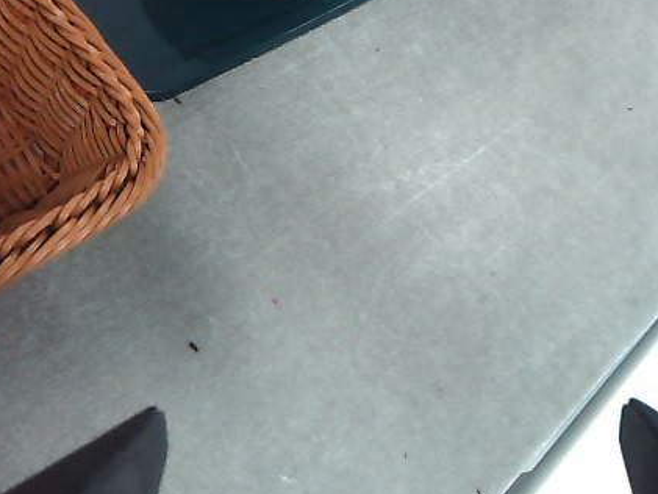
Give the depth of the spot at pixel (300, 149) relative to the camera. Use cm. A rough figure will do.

37

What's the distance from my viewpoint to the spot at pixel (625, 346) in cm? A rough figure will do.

40

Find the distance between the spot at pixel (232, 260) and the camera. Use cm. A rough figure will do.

34

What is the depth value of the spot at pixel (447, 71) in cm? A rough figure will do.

42

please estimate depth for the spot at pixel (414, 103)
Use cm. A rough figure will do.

41

